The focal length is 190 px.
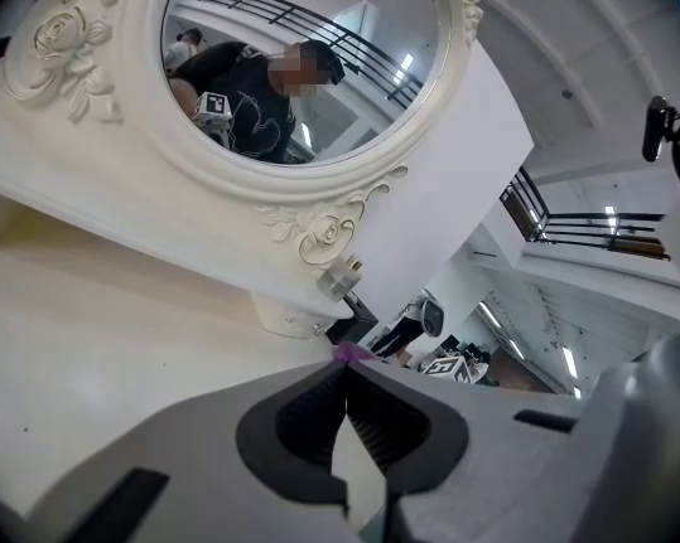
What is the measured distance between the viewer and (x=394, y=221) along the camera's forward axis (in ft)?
1.503

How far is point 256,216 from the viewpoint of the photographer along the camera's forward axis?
0.284 meters

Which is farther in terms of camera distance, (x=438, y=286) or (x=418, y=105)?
(x=438, y=286)

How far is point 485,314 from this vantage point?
3.611m

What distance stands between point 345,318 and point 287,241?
19.4 cm

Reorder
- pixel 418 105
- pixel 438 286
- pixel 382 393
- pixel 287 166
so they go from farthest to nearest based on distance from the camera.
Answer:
pixel 438 286 > pixel 418 105 > pixel 287 166 > pixel 382 393

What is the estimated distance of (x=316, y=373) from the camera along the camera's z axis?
0.292 feet

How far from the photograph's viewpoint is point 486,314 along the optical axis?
3.606 metres

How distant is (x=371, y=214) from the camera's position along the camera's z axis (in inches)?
16.31

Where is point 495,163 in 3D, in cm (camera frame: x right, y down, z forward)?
(58.7, -41.0, 53.9)

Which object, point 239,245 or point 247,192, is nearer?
point 247,192

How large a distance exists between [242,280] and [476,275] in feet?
14.291

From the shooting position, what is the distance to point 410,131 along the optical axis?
0.325m

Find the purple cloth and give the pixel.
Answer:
(350, 353)

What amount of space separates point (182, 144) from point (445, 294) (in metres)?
4.025

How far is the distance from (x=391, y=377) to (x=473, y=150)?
2.194ft

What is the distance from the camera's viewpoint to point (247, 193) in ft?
0.794

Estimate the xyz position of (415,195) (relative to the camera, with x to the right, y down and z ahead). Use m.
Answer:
(0.191, -0.191, 0.441)
